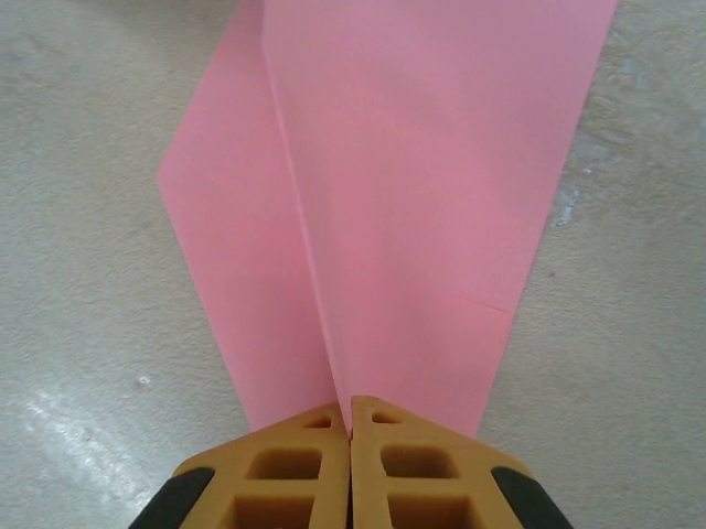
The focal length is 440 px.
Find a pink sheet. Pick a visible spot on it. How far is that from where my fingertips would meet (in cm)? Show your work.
Where the fingertips would meet: pixel (353, 418), depth ≈ 9.4 cm
Pink sheet: pixel (383, 187), depth ≈ 11.2 cm
Forward = object depth - fingertip depth = 11.2 - 9.4 = 1.8 cm
Right of the fingertips ≈ 0.8 cm
Down from the fingertips ≈ -5.3 cm
Straight-line distance = √(forward² + right² + down²) = √(1.8² + 0.8² + (-5.3)²) = 5.7 cm
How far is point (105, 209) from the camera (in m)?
0.111
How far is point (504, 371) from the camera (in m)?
0.107
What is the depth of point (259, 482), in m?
0.061
